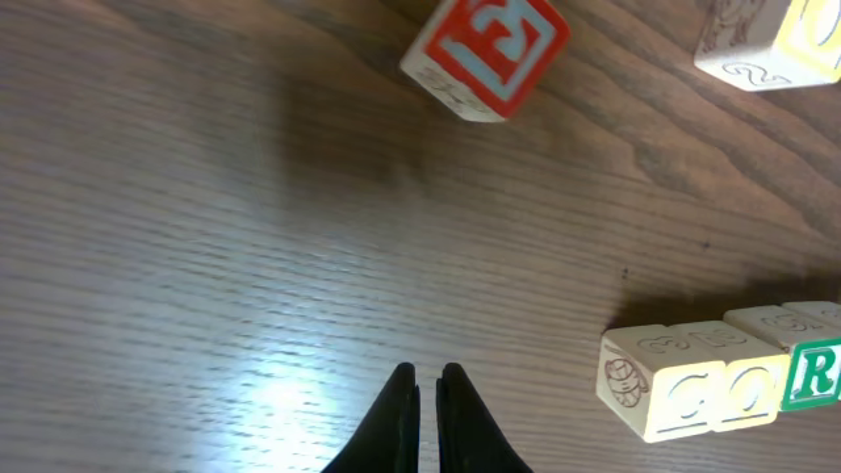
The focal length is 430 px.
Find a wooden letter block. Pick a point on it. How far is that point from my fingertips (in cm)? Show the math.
Where the fingertips would meet: pixel (419, 388), depth ≈ 9.5 cm
Wooden letter block: pixel (661, 375), depth ≈ 14.7 cm
Ahead = object depth - fingertip depth = 14.7 - 9.5 = 5.2 cm
Right of the fingertips ≈ 8.3 cm
Down from the fingertips ≈ 1.4 cm
Total distance = √(ahead² + right² + down²) = √(5.2² + 8.3² + 1.4²) = 9.9 cm
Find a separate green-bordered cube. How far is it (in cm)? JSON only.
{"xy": [793, 330], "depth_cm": 16.7}
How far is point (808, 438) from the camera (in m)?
0.22
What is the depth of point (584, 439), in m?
0.18
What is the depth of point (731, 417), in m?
0.16
